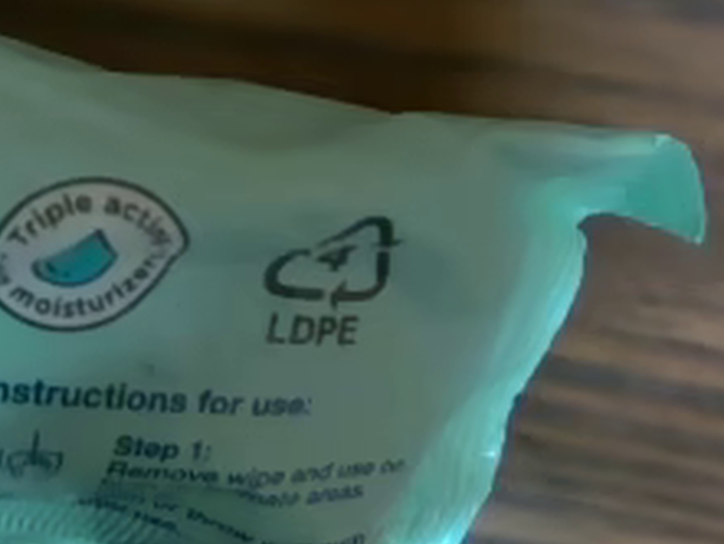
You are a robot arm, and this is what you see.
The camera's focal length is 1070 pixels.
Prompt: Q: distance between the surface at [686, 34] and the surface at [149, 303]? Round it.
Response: Roughly 0.05 m

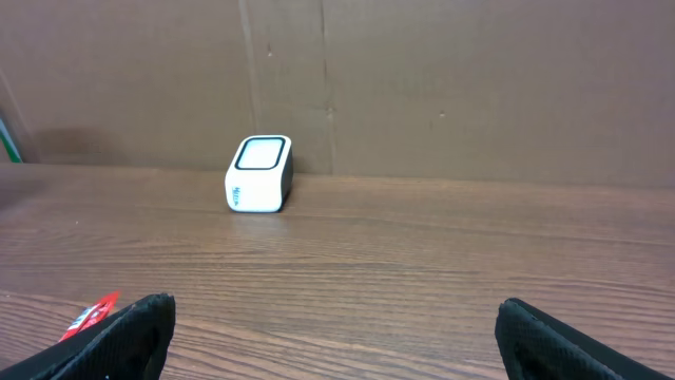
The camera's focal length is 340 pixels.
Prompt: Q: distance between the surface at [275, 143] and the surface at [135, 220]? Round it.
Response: Roughly 0.25 m

